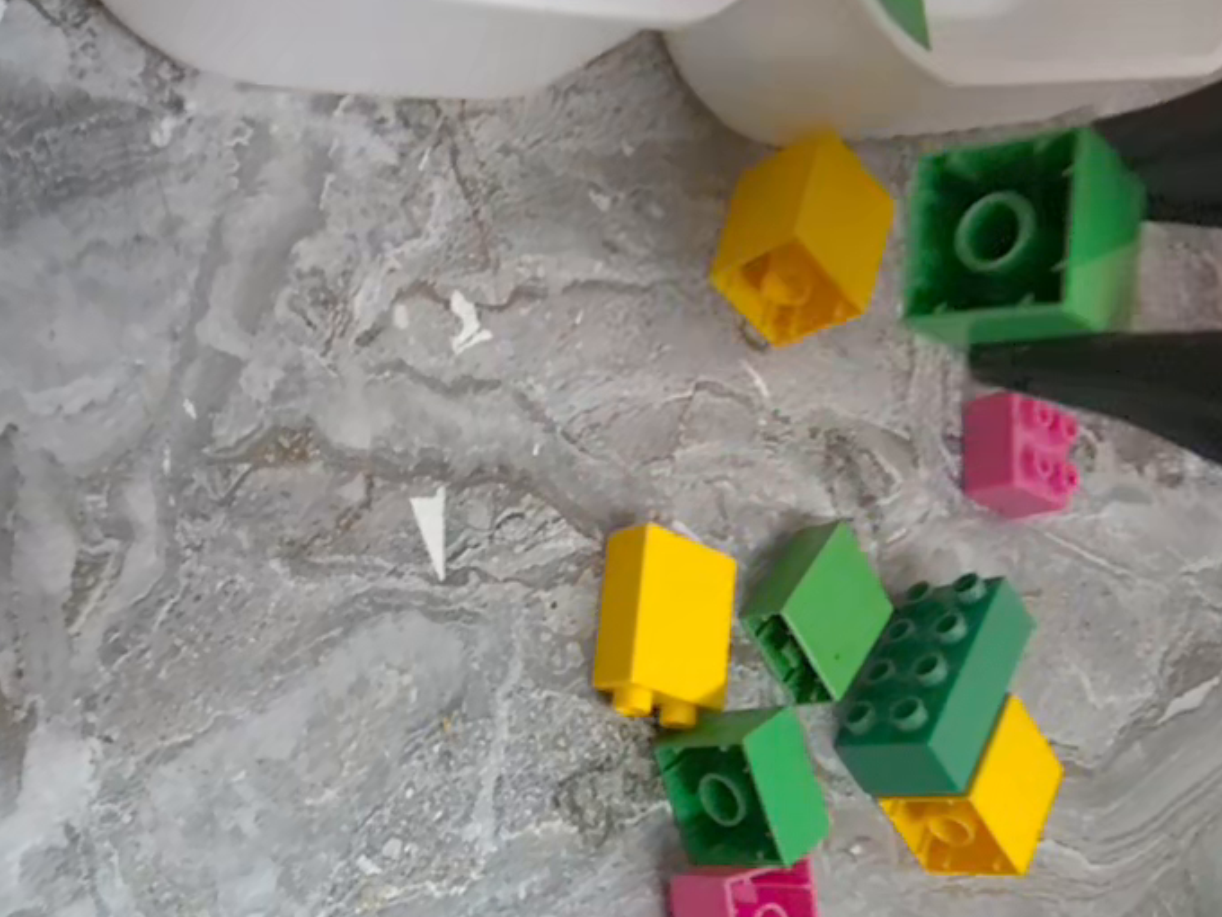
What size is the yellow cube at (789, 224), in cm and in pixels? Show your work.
Actual size ~ 5.0 cm
Endpoints: (744, 176), (865, 307)
Size in pixels = sqrt((865 - 744)**2 + (307 - 176)**2) = 178 px
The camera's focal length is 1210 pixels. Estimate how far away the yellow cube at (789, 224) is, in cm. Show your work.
Depth = focal length * actual size / size in pixels = 1210 * 5.0 / 178 = 34.0 cm
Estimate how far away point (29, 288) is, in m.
0.234
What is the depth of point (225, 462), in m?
0.253
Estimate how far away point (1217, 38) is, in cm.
40.3
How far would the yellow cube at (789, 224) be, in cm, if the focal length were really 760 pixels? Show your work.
Depth = focal length * actual size / size in pixels = 760 * 5.0 / 178 = 21.3 cm
